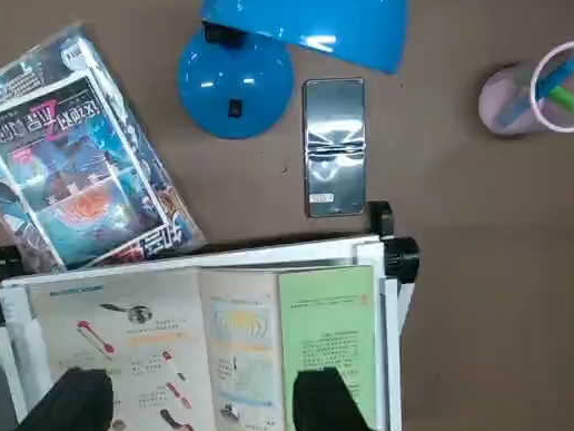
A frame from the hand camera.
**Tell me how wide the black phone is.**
0.077 metres

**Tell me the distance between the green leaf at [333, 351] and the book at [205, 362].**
0.136 metres

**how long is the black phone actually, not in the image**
0.170 metres

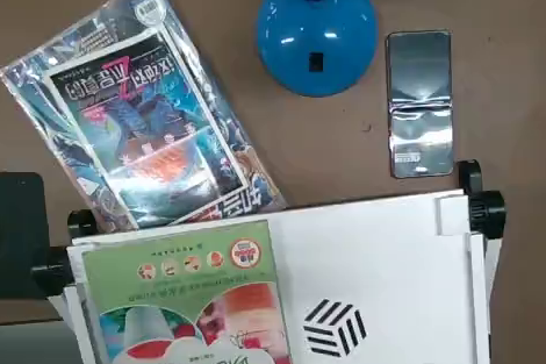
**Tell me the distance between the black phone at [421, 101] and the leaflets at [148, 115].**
0.318 metres

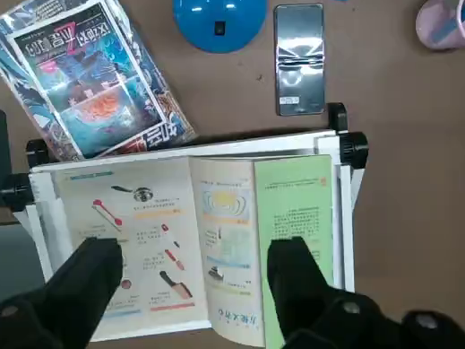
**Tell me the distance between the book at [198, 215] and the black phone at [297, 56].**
0.283 metres

